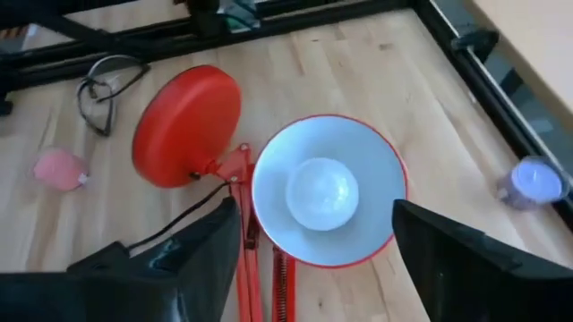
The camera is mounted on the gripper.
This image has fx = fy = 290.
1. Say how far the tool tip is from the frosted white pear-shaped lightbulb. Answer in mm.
about 111 mm
